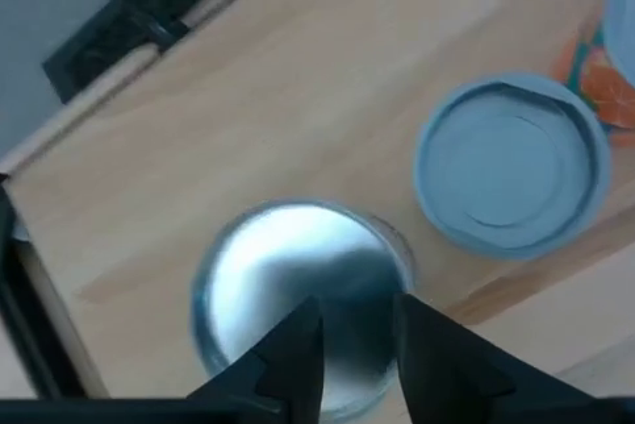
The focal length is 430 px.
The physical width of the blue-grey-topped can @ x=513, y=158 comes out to 6.5 centimetres.
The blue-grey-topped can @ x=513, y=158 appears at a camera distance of 15.3 centimetres.
